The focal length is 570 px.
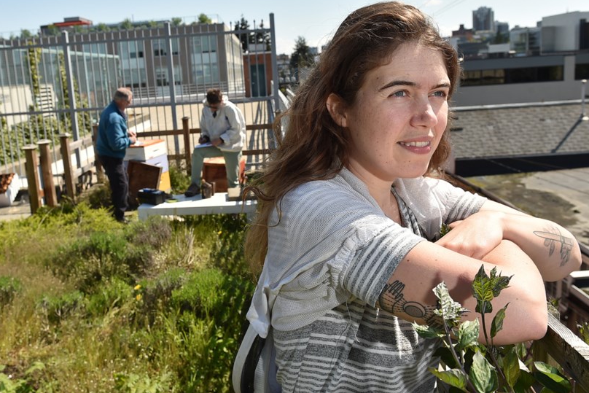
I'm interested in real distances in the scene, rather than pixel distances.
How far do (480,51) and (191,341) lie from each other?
79977mm

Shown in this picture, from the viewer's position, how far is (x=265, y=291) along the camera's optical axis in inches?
55.0

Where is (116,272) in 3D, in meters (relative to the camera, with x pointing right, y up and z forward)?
(-1.64, -0.70, 5.18)

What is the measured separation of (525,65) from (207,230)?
188 ft

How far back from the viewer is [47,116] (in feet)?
48.2

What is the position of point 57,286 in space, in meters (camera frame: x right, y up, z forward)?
(-1.97, -0.75, 4.67)

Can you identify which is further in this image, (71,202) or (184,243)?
(71,202)

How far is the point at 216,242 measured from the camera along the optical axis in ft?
19.9

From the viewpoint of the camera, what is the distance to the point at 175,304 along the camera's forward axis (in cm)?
410

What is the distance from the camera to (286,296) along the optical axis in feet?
4.42

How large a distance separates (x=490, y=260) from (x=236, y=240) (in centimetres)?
485

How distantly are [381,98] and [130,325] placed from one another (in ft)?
10.9

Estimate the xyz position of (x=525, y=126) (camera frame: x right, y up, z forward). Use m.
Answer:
(11.92, 3.62, 29.77)

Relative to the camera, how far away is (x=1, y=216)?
9309mm

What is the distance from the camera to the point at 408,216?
1.68m

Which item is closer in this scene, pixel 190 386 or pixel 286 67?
pixel 190 386

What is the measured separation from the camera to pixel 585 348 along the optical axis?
1.13 meters

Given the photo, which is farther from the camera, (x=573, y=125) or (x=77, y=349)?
(x=573, y=125)

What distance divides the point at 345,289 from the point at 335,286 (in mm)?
22

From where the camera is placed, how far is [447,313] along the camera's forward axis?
2.99ft

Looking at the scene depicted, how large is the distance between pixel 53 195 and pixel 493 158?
22.8 metres

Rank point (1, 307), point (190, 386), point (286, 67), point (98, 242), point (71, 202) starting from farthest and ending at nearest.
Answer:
point (286, 67) → point (71, 202) → point (98, 242) → point (1, 307) → point (190, 386)

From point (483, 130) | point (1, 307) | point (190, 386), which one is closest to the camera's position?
point (190, 386)
